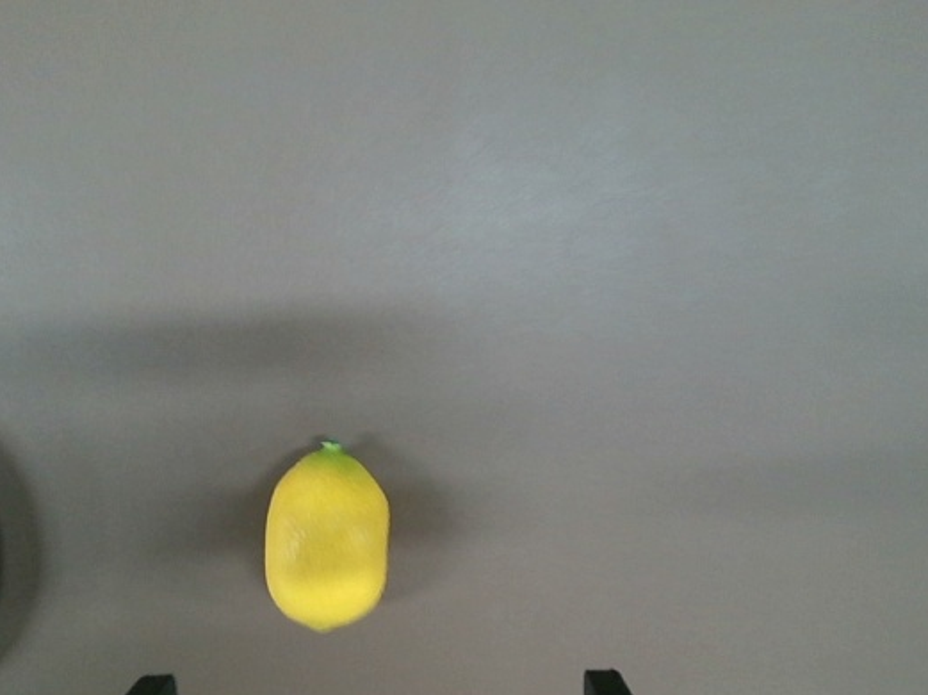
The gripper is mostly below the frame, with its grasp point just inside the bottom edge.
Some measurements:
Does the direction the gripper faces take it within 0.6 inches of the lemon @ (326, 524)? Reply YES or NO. NO
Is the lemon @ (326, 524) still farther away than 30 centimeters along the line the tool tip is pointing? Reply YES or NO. NO
